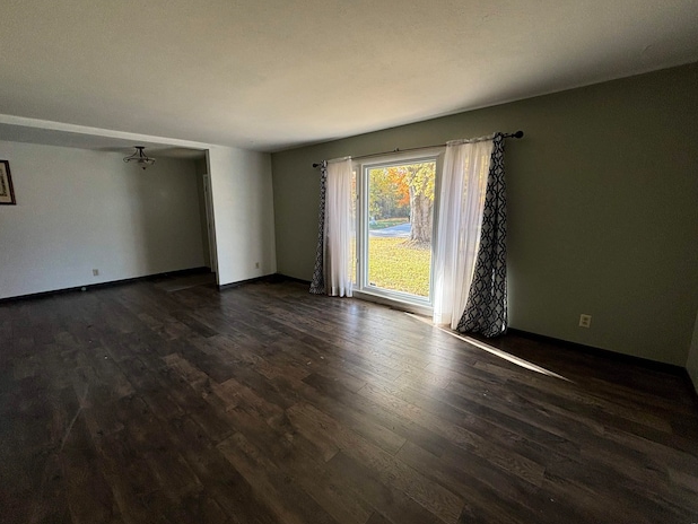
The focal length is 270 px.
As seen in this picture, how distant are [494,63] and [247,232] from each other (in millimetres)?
4246

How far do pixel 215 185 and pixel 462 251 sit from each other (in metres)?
3.85

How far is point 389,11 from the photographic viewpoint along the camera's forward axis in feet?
4.58

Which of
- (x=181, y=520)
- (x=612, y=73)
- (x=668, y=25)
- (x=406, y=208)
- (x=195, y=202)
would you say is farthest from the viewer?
(x=195, y=202)

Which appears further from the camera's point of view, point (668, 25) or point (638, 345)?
point (638, 345)

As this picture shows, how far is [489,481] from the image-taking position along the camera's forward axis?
1.36 meters

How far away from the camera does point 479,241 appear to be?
284cm

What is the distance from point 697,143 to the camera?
1.98 m

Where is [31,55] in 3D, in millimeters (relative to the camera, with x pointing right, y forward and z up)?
(-2021, 1726, 1311)

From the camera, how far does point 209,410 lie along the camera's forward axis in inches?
72.4

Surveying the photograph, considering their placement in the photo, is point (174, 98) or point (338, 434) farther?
point (174, 98)

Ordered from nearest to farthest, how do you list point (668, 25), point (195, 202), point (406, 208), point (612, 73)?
point (668, 25)
point (612, 73)
point (406, 208)
point (195, 202)

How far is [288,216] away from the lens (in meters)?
5.08

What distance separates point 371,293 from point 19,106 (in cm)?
425

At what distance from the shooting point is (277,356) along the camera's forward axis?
8.28 ft

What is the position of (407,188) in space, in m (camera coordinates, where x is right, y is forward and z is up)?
(0.76, 3.58, 0.97)

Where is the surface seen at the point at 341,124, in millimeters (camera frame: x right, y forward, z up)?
(-90, 3332, 1674)

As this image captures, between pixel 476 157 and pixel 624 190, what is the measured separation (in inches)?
47.0

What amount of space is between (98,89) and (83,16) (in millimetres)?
1126

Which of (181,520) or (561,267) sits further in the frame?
(561,267)

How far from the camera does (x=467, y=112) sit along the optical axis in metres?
2.88

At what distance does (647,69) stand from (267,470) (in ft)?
12.1

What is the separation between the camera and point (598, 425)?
5.61ft
